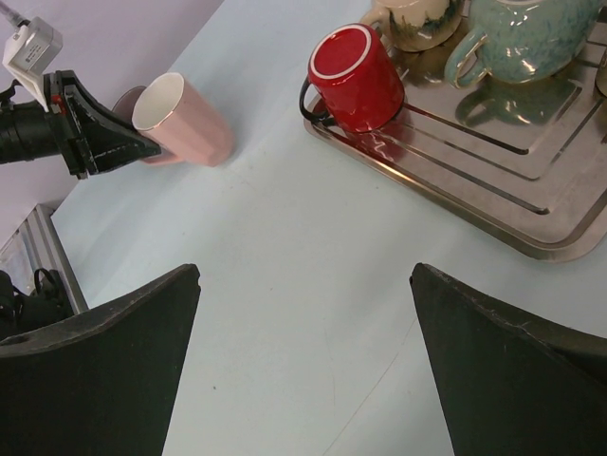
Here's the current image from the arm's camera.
If you cut out the teal mug at 524,40 and the red mug at 353,73 and pasted them in a row reversing their left-to-right order, which would be leftmost, the red mug at 353,73 or the teal mug at 524,40?
1. the red mug
2. the teal mug

2

Measuring each object's horizontal distance from the right edge of the image, which is closer, the pink mug at 172,114 or the teal mug at 524,40?
1. the pink mug
2. the teal mug

2

Reading the scene left to right like a line of text, which comes first, the cream mug at 415,26 or the pink mug at 172,114?
1. the cream mug
2. the pink mug

2

